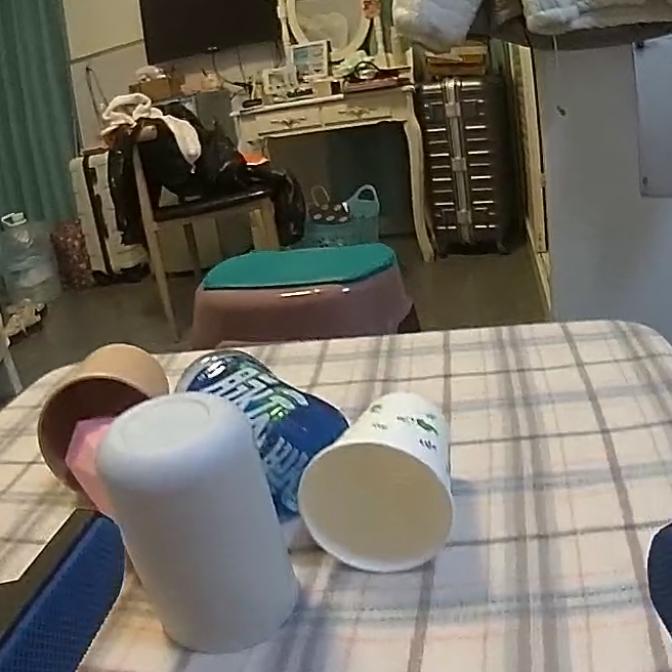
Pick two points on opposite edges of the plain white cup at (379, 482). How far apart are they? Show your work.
True size ≈ 7.1 cm
Edges: (299, 487), (450, 479)
Apparent size = √((450 − 299)² + (487 − 479)²) = 151 px
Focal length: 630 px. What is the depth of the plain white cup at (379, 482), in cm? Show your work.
Distance = focal length × true size ÷ apparent size = 630 × 7.1 ÷ 151 = 29.6 cm
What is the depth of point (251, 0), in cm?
260.3
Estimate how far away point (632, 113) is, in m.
1.19
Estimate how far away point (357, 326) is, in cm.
89.8
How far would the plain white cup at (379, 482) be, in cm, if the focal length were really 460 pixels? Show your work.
Distance = focal length × true size ÷ apparent size = 460 × 7.1 ÷ 151 = 21.6 cm
